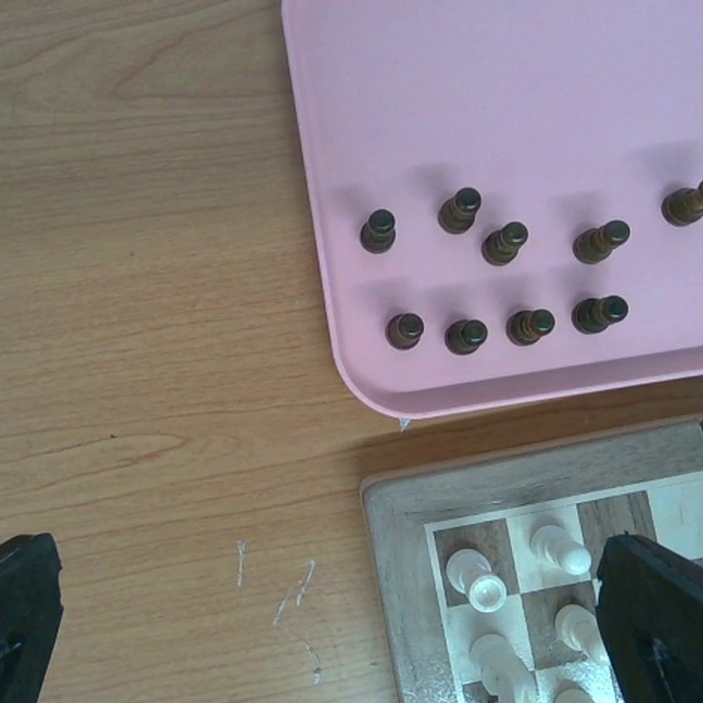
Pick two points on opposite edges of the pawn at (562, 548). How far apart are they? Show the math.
Real size ≈ 2.5 cm
Edges: (534, 534), (590, 563)
Size in the image = √((590 − 534)² + (563 − 534)²) = 63 px
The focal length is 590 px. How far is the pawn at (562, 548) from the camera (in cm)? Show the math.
Distance from the camera = focal length × real size ÷ size in the image = 590 × 2.5 ÷ 63 = 23.4 cm
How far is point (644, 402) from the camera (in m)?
0.264
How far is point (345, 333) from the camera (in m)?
0.261
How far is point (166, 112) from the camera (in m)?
0.271
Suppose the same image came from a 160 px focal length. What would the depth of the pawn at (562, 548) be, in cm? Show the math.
Distance from the camera = focal length × real size ÷ size in the image = 160 × 2.5 ÷ 63 = 6.3 cm
